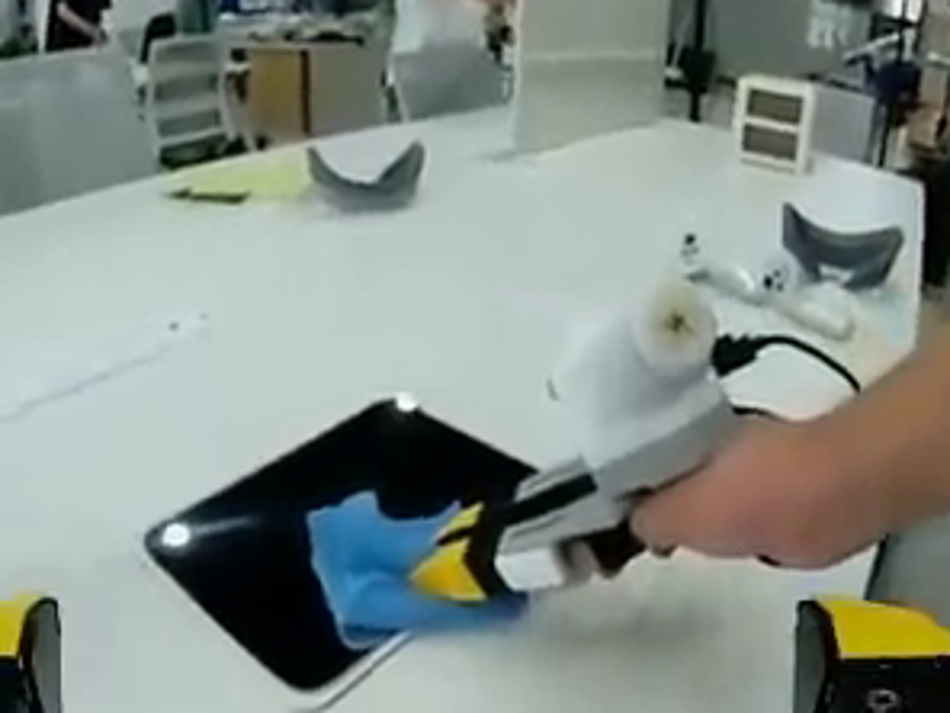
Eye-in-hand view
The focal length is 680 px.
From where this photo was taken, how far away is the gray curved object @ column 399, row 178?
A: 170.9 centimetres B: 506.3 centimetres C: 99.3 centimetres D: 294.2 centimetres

C: 99.3 centimetres

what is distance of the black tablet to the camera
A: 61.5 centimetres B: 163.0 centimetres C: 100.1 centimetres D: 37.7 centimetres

D: 37.7 centimetres

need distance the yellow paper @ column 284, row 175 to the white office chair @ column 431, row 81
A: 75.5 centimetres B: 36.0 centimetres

A: 75.5 centimetres

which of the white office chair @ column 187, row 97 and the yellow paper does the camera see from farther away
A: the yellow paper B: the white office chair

B: the white office chair

